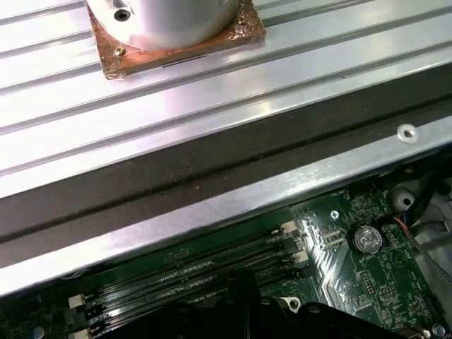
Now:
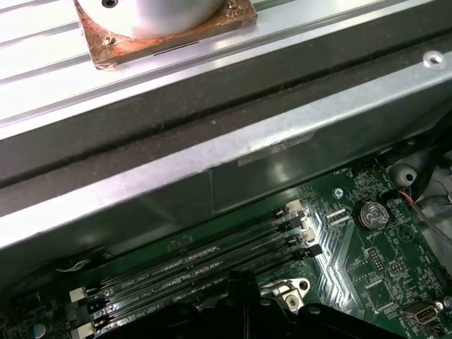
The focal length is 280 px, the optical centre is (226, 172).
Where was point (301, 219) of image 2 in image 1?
[296, 240]
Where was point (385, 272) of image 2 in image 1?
[376, 296]
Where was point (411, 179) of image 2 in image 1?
[408, 203]
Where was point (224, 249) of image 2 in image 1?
[219, 264]
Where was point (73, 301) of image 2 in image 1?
[71, 307]
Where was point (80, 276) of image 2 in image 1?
[79, 282]
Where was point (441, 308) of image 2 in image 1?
[428, 336]
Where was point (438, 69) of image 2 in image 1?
[410, 143]
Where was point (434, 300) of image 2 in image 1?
[423, 327]
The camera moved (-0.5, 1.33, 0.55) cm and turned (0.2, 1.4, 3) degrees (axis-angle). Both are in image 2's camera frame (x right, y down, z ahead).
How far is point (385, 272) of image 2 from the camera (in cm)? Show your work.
Match in image 1: (376, 296)
Lens distortion: small
Without the rotation = (376, 296) rotated by (-0.2, -1.4, -3) degrees = (374, 288)
Parallax in y = 288 - 272 = 16 px
Pixels from centre = 288 - 172 = 116 px
Depth = (focal length × move down - pixels from centre × move ahead) / parallax = (280 × 1.33 - 116 × 0.55) / 16 = (372.4 - 63.8) / 16 = 308.6 / 16 = 19.3 cm
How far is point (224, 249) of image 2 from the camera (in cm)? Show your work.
Match in image 1: (219, 264)
Lens distortion: small
Without the rotation = (219, 264) rotated by (-0.2, -1.4, -3) degrees = (217, 266)
Parallax in y = 266 - 249 = 17 px
Pixels from centre = 266 - 172 = 94 px
Depth = (focal length × move down - pixels from centre × move ahead) / parallax = (280 × 1.33 - 94 × 0.55) / 17 = (372.4 - 51.7) / 17 = 320.7 / 17 = 18.9 cm
